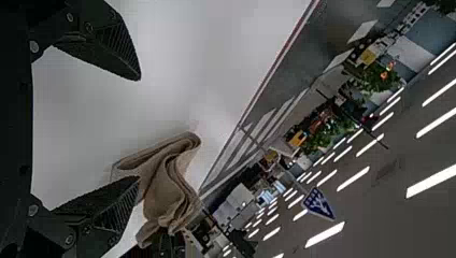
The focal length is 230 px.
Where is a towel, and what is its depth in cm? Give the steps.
Position in the image: (173, 206)
Opposite edges: (150, 147), (183, 227)
Apparent size = √((183 - 150)² + (227 - 147)²) = 87 px
True size ≈ 15.7 cm
Depth = focal length · true size / apparent size = 230 · 15.7 / 87 = 41.5 cm
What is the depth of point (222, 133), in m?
0.69
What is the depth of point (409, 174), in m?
4.30
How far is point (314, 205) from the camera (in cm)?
331.7
